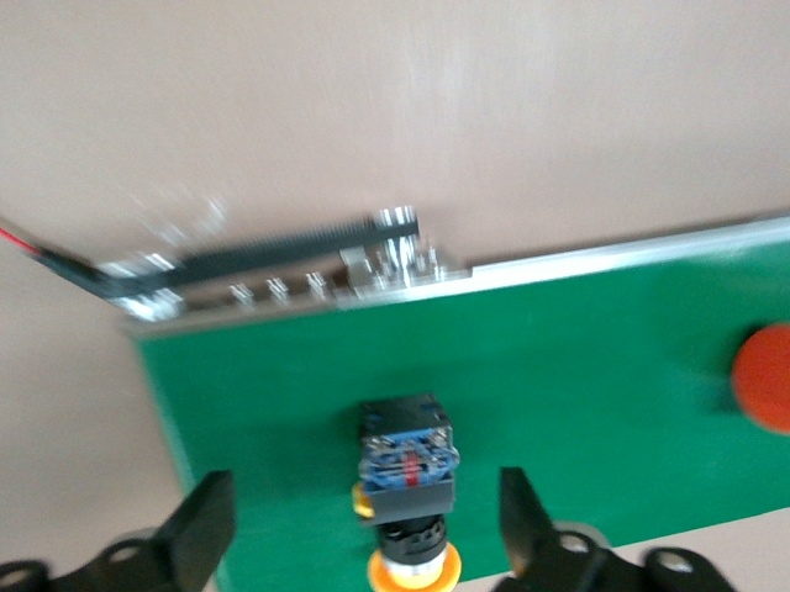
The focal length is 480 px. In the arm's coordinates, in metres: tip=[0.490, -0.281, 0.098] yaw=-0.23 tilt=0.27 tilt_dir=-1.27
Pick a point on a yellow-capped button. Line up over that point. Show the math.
Yellow-capped button: pixel (407, 481)
Where the gripper would land: (365, 452)
Offset right in the image: about 0.015 m
Offset up in the image: about -0.013 m
Image right, in the arm's axes = (cos(yaw), sin(yaw)) = (cos(-0.23), sin(-0.23)) = (0.974, -0.228)
Image up, in the arm's axes = (-sin(yaw), cos(yaw)) = (0.228, 0.974)
Move = offset right * image right + offset up * image up = 0.015 * (0.974, -0.228) + (-0.013) * (0.228, 0.974) = (0.012, -0.016) m
Goal = tip + move = (0.490, -0.281) + (0.012, -0.016) = (0.502, -0.297) m
Length of the move = sqrt(0.012^2 + (-0.016)^2) = 0.02000 m
Lined up before the move (within 0.02 m)? 0.02000 >= 0.02, so no
